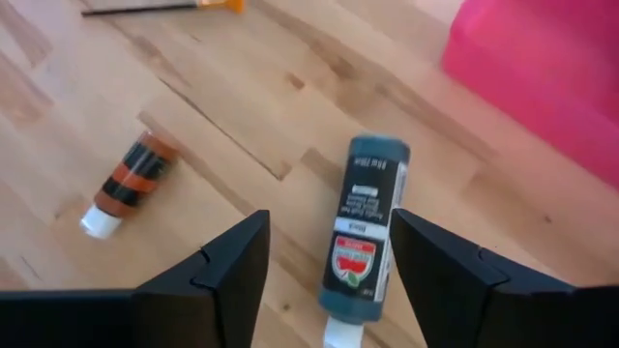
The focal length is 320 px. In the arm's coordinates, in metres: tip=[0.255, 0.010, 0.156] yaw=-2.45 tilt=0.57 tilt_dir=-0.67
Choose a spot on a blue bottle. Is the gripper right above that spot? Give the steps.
Blue bottle: pixel (358, 269)
Where the gripper would land: (344, 229)
Error right in the picture ≈ 0.009 m
Error up in the picture ≈ -0.027 m
Picture right, in the arm's axes = (cos(yaw), sin(yaw)) = (cos(-2.45), sin(-2.45)) = (-0.770, -0.638)
Picture up, in the arm's axes = (-sin(yaw), cos(yaw)) = (0.638, -0.770)
Move = error right · picture right + error up · picture up = 0.009 · (-0.770, -0.638) + (-0.027) · (0.638, -0.770) = (-0.024, 0.015) m
Goal = tip + move = (0.255, 0.010) + (-0.024, 0.015) = (0.231, 0.025) m
Distance to move = √((-0.024)² + 0.015²) = 0.028 m
Lined up (within 0.02 m)? 0.028 ≥ 0.02, so no
